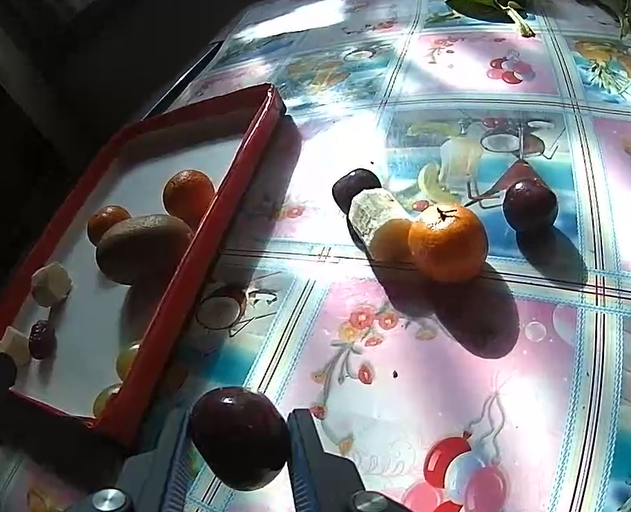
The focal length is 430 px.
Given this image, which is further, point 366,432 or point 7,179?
point 7,179

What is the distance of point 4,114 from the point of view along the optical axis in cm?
137.1

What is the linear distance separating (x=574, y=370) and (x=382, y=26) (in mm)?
404

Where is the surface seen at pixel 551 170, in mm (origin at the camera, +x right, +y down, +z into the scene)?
(134, -52, 210)

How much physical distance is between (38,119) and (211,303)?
1844 mm

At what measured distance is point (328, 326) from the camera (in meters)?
0.195

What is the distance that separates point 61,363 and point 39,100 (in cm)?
183.2

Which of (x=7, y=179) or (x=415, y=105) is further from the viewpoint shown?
(x=7, y=179)

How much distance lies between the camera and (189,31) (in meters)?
1.419

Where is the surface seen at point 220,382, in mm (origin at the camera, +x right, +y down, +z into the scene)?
(-45, 61, 194)

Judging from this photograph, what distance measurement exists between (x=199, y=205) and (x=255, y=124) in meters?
0.072

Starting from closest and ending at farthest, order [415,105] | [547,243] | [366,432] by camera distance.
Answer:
[366,432] < [547,243] < [415,105]

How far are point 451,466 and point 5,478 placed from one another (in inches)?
10.34

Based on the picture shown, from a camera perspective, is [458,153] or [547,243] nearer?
[547,243]

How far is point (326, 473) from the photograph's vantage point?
0.266 ft

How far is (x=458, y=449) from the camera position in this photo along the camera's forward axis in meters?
0.139

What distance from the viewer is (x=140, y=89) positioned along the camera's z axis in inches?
65.15

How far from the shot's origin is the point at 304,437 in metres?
0.095

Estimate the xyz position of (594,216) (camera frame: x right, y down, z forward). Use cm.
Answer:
(14.3, -2.5, 18.2)

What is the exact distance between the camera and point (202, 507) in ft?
0.497

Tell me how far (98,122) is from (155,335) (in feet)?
6.637

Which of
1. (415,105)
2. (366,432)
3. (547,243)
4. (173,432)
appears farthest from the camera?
(415,105)

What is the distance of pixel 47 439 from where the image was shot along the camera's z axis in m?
0.202
